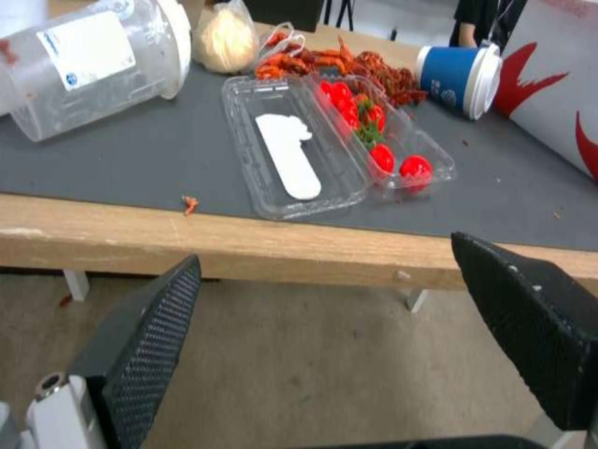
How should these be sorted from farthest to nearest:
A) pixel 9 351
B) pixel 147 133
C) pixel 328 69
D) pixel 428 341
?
pixel 428 341
pixel 9 351
pixel 328 69
pixel 147 133

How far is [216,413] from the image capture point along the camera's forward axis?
2.726 feet

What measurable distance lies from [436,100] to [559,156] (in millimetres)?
199

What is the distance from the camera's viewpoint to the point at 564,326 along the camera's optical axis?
6.9 cm

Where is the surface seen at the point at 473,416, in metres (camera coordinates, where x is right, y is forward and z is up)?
(0.584, 1.007, -0.475)

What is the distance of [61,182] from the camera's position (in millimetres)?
227

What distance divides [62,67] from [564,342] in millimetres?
314

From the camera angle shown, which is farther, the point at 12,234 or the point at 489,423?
the point at 489,423

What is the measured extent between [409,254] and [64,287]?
1.162 metres

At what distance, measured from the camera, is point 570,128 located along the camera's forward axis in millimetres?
457

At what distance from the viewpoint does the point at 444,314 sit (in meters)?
1.272

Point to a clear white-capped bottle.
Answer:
[93, 62]

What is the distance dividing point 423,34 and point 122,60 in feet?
10.014

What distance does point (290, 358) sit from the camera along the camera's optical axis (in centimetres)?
98.7

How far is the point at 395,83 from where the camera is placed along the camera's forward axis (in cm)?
47.4

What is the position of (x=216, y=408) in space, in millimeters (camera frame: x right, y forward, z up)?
(-230, 838, -377)

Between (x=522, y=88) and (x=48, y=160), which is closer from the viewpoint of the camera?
(x=48, y=160)

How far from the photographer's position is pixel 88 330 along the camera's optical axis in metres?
0.934
